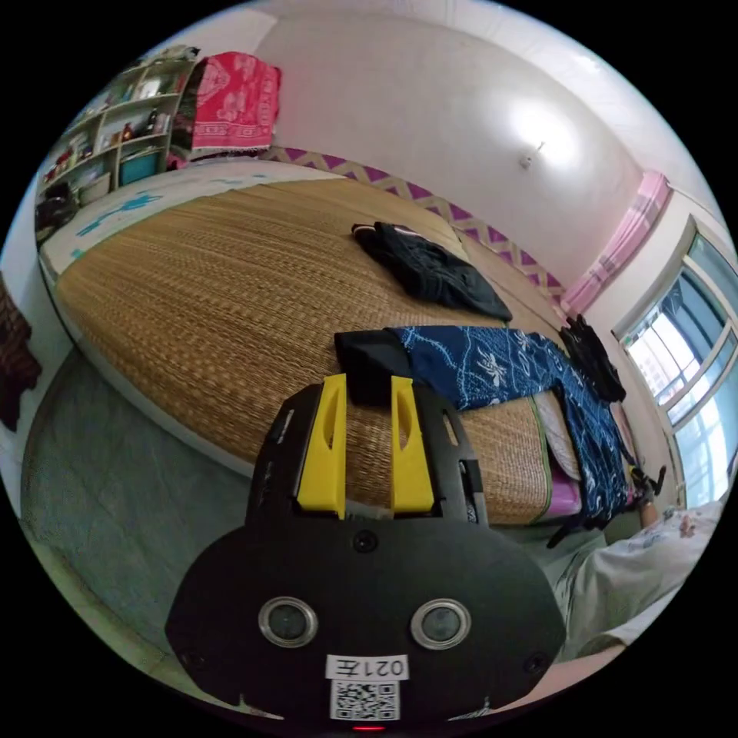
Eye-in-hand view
[INFO] depth at the spot at pixel <373, 493>: 7.8 in
[INFO] the spot at pixel <434, 316> depth: 16.4 in
[INFO] depth to the spot at pixel <311, 213>: 22.4 in
[INFO] further back: the spot at pixel <224, 367> or the spot at pixel <512, 275>: The spot at pixel <512, 275>
[INFO] the spot at pixel <545, 290> depth from viewpoint: 88.6 in
[INFO] the spot at pixel <224, 367> to the spot at pixel <311, 213> dist: 25.0 in
[INFO] the spot at pixel <516, 266> depth value: 85.6 in
